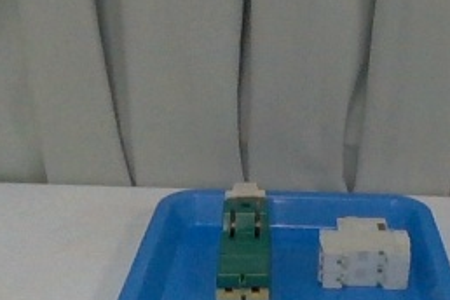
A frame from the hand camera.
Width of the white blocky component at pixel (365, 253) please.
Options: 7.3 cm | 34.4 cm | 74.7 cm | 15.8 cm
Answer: 7.3 cm
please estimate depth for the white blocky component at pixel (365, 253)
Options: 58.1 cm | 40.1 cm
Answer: 58.1 cm
